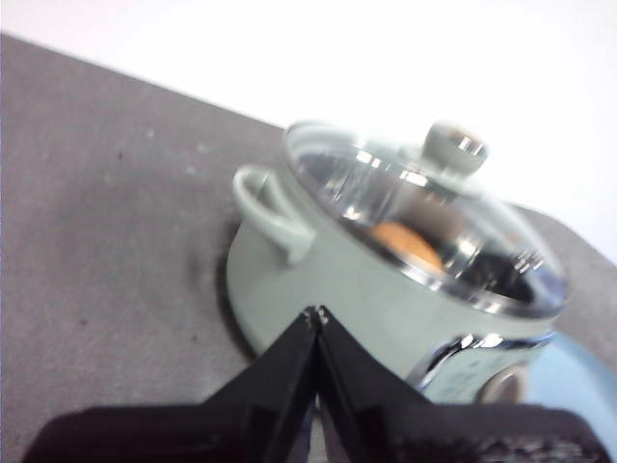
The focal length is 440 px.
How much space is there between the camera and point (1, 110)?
18.21 inches

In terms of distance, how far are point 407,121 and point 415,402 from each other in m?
0.836

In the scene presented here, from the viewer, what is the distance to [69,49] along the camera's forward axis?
654 millimetres

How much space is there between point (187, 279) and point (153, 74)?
47.6 cm

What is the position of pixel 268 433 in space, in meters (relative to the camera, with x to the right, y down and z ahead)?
(-0.007, 0.031, 0.067)

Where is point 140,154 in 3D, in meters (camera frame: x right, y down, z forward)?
(-0.203, -0.090, 0.509)

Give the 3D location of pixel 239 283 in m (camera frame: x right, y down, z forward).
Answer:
(-0.055, 0.037, 0.318)

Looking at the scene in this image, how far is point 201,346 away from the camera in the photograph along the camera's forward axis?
312mm

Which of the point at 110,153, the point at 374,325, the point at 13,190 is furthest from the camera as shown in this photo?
the point at 110,153

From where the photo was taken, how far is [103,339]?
11.21 inches

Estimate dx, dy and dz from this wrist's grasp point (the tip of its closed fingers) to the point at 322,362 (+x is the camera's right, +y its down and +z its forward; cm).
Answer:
(0.2, 0.4, -2.9)

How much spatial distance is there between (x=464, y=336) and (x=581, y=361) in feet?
1.193

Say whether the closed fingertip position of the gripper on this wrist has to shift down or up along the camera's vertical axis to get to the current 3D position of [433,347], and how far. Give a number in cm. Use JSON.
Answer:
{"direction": "down", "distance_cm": 3.7}

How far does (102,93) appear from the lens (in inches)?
24.00

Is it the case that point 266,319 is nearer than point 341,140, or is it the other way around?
point 266,319

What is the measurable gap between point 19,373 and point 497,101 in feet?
2.900

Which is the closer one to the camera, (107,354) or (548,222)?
(107,354)

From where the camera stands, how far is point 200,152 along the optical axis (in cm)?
58.2

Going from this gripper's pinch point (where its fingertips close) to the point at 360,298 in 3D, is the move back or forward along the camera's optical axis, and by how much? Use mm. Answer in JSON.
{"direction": "forward", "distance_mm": 116}

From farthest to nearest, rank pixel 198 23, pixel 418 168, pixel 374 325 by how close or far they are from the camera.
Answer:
1. pixel 198 23
2. pixel 418 168
3. pixel 374 325

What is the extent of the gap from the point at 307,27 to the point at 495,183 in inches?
22.01

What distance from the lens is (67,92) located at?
56.5 centimetres

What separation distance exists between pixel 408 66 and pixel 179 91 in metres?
0.402

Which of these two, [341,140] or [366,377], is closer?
[366,377]

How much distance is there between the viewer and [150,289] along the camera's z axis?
337mm

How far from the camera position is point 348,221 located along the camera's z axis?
0.248m

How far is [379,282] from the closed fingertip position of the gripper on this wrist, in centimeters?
11.4
